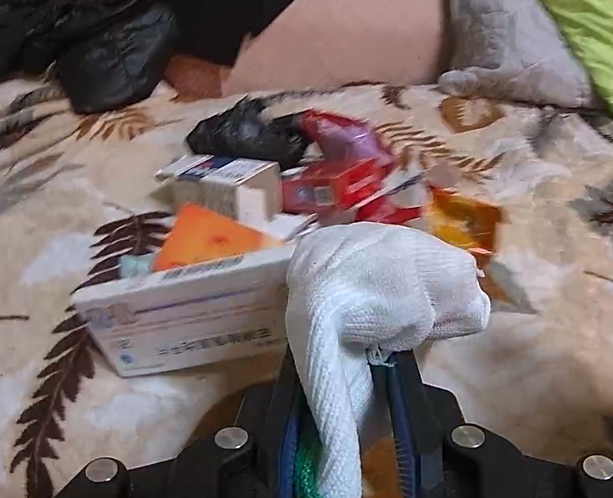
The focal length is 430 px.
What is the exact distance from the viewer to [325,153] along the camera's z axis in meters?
0.345

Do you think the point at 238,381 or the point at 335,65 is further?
the point at 335,65

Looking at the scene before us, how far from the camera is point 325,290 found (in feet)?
0.323

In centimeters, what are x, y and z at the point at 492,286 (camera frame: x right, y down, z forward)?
(12.3, 2.6, 26.9)

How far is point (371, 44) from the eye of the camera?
0.638m

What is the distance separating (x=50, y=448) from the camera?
0.528 ft

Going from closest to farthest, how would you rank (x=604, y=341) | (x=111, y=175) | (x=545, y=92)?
1. (x=604, y=341)
2. (x=111, y=175)
3. (x=545, y=92)

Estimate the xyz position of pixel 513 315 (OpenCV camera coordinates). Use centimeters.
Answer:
(12.9, 4.2, 24.7)

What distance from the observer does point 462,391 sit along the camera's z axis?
20.0cm

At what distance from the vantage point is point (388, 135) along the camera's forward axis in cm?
45.4

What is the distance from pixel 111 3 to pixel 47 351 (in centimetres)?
46.9

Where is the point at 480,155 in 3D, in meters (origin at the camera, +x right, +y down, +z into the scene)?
(0.187, -0.102, 0.434)

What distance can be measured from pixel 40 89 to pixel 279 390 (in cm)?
58.7

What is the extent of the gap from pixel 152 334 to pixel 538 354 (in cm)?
20.6

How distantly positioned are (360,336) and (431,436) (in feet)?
0.098

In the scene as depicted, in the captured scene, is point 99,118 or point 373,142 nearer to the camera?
point 373,142

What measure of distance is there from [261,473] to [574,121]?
696 millimetres

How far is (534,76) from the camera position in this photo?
55.7 cm

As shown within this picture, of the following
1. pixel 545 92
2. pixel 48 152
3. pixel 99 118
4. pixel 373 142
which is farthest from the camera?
pixel 545 92

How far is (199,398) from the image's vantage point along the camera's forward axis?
0.649 feet

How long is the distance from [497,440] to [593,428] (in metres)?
0.157

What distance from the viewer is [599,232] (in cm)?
32.1
